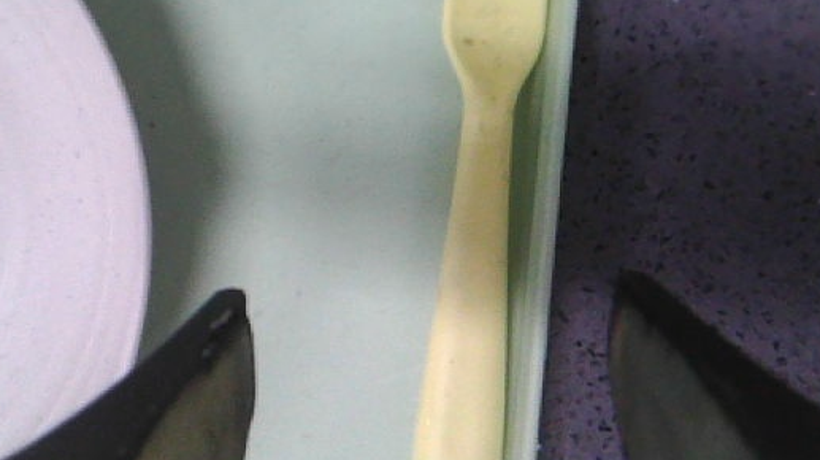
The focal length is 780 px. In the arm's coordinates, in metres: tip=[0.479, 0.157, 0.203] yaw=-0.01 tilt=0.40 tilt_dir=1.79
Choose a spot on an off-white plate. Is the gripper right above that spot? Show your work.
Off-white plate: at (35, 186)
Where the gripper would land: (474, 265)
Error right in the picture ~ -0.109 m
Error up in the picture ~ 0.022 m
Picture right, in the arm's axes = (cos(yaw), sin(yaw)) = (cos(-0.01), sin(-0.01)) = (1.000, -0.010)
Picture up, in the arm's axes = (-sin(yaw), cos(yaw)) = (0.010, 1.000)
Move = error right * picture right + error up * picture up = -0.109 * (1.000, -0.010) + 0.022 * (0.010, 1.000) = (-0.109, 0.023) m
New position = tip + move = (0.479, 0.157) + (-0.109, 0.023) = (0.370, 0.180) m
Distance to move = sqrt((-0.109)**2 + 0.023**2) = 0.111 m
Lined up (within 0.02 m)? 0.111 >= 0.02, so no
